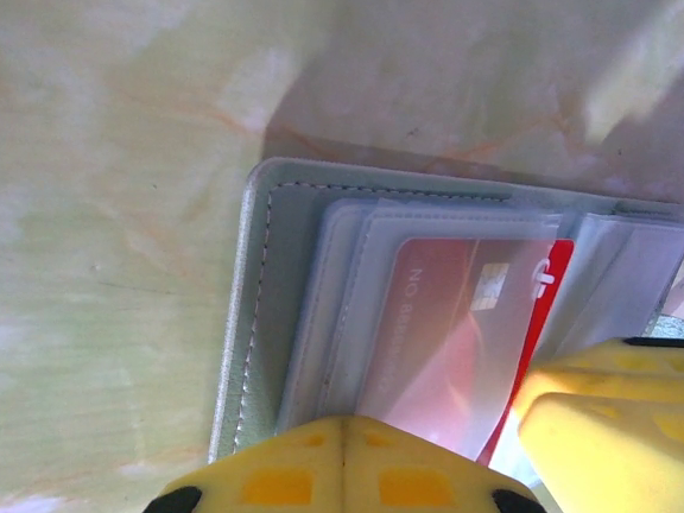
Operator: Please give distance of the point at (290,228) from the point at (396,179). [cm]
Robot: 2.3
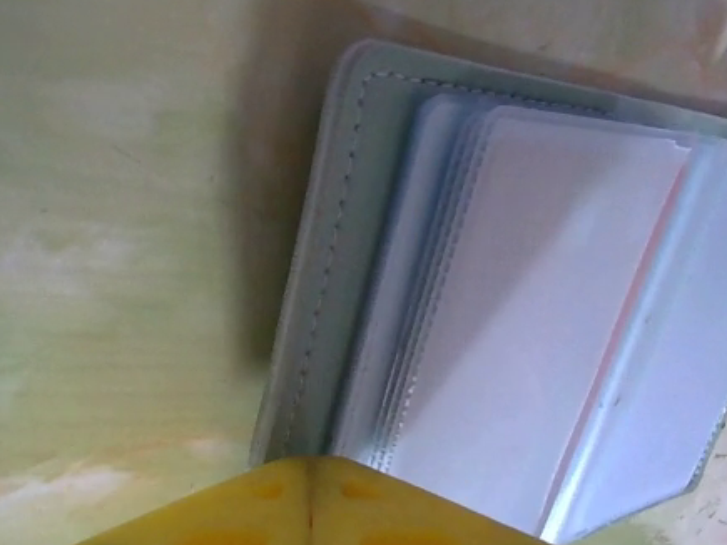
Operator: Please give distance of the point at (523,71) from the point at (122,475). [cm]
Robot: 8.1
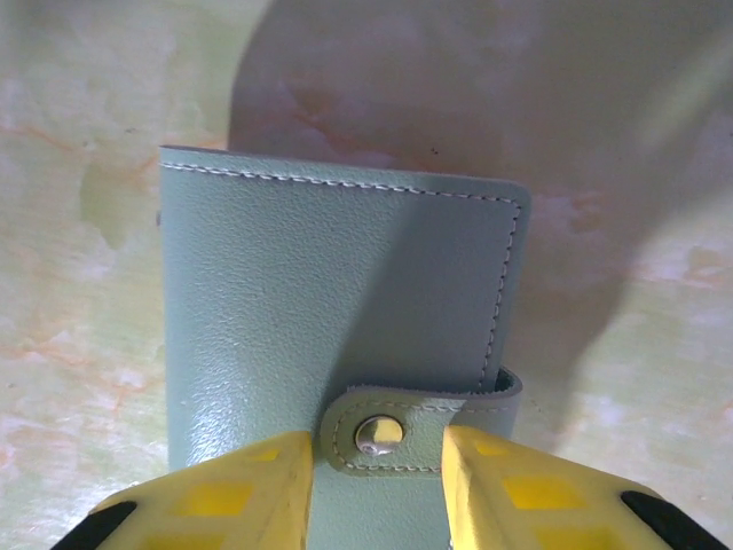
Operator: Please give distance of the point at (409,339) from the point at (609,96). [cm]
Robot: 6.7
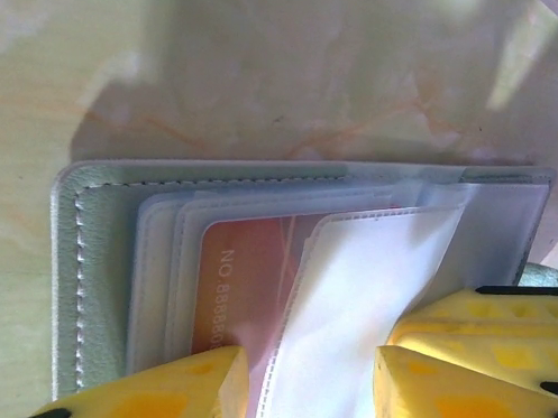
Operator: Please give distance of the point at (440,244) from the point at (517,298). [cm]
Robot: 3.7
